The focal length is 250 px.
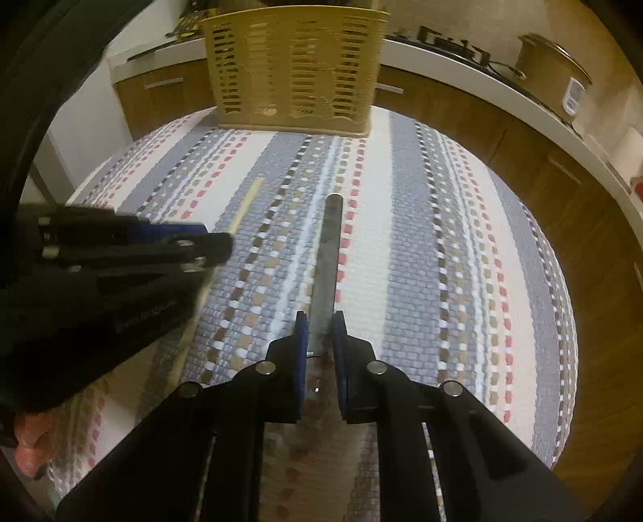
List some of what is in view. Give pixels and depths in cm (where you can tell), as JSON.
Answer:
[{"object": "spoon handle", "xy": [327, 257], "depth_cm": 15.5}, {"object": "rice cooker", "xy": [553, 80]}]

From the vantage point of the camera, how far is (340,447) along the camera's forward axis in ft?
0.318

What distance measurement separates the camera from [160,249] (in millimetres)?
83

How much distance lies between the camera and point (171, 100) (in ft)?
1.445

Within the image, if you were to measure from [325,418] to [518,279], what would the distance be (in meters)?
0.177

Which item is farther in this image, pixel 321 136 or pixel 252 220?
pixel 321 136

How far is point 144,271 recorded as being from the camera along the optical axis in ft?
0.227

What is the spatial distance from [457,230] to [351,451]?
0.172 metres

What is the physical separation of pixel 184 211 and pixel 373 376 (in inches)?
7.15

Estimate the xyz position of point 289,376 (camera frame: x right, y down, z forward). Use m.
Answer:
(-0.011, 0.040, 0.079)

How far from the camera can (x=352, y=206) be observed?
18.3 centimetres

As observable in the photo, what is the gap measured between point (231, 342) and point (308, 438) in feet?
0.214

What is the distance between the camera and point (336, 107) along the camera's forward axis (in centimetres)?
22.0

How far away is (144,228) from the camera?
0.360 feet

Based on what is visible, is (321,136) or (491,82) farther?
(491,82)

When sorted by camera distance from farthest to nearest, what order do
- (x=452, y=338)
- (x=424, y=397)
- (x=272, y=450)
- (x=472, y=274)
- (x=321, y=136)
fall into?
(x=321, y=136)
(x=472, y=274)
(x=452, y=338)
(x=272, y=450)
(x=424, y=397)

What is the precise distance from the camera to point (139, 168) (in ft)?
0.706

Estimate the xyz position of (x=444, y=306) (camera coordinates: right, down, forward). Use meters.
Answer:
(0.078, 0.028, 0.141)
